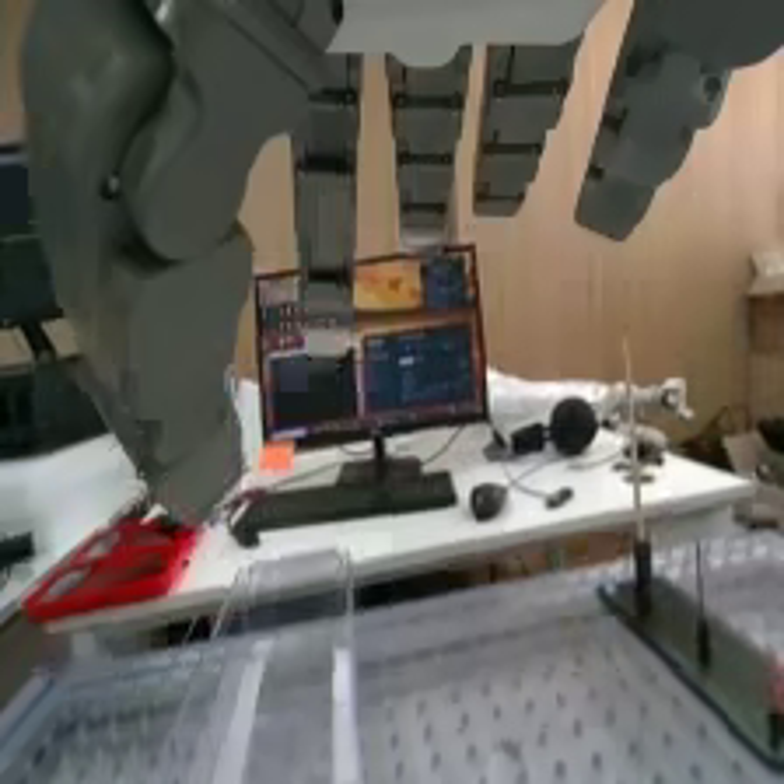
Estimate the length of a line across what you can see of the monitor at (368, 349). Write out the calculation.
Physical size ~ 50.9 cm
Endpoints: (261, 365), (480, 333)
Apparent size = sqrt((480 - 261)**2 + (365 - 333)**2) = 221 px
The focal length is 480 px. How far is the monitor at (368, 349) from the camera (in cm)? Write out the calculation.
Distance = focal length * physical size / apparent size = 480 * 50.9 / 221 = 110.6 cm
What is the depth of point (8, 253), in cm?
110.1
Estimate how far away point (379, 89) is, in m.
2.60
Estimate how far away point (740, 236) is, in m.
2.83
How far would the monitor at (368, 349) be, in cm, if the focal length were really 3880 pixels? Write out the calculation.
Distance = focal length * physical size / apparent size = 3880 * 50.9 / 221 = 893.6 cm
